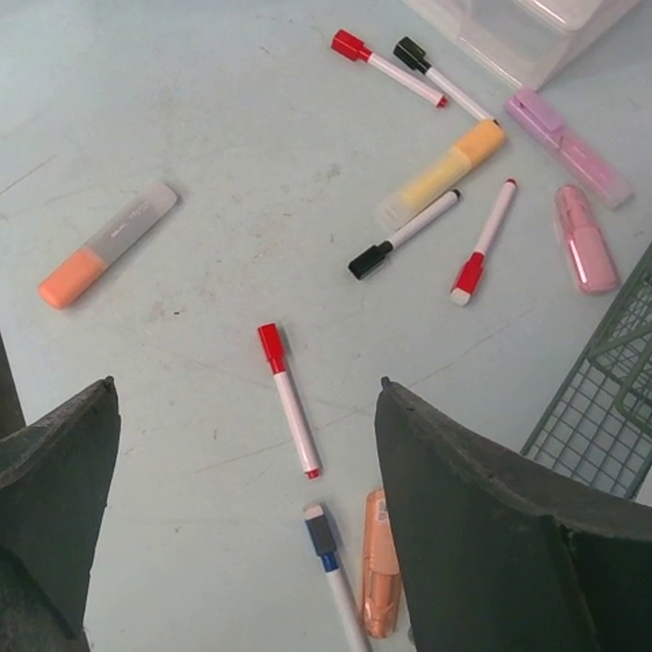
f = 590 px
Which side of the yellow highlighter at column 481, row 141, left or right in the image, would need padding to protect it from a sideways knock against the orange highlighter at column 84, row 265? Answer: left
From the camera's view, would pushing the yellow highlighter at column 481, row 141 on its left side make it slide toward the orange highlighter at column 84, row 265? Answer: no
